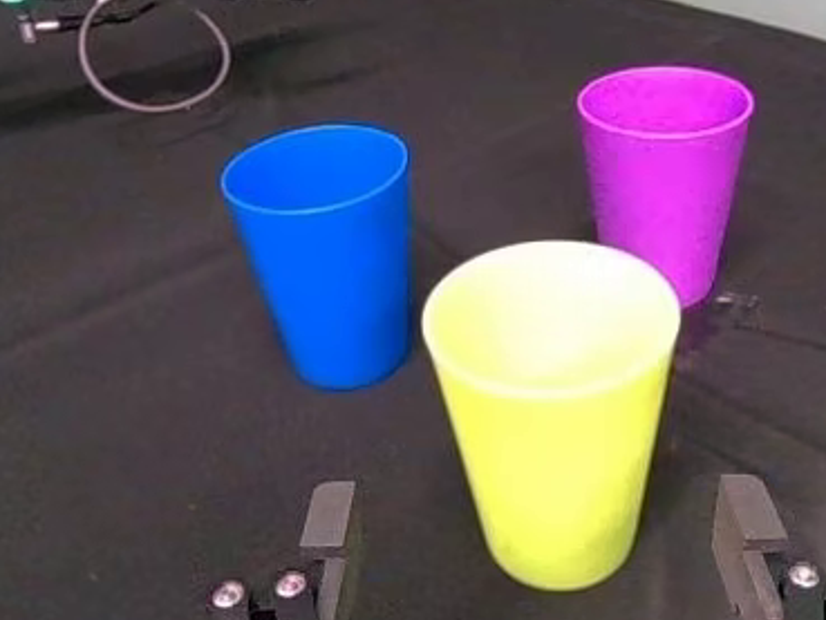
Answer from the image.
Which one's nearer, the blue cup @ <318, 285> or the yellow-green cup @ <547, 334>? yellow-green cup
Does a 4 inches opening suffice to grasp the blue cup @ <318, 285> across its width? Yes
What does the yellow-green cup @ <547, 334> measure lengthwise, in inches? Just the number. 3.6
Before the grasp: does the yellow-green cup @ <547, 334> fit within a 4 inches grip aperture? Yes
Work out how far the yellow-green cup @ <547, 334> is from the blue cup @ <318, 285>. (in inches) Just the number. 3.3
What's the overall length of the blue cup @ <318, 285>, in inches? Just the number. 3.7
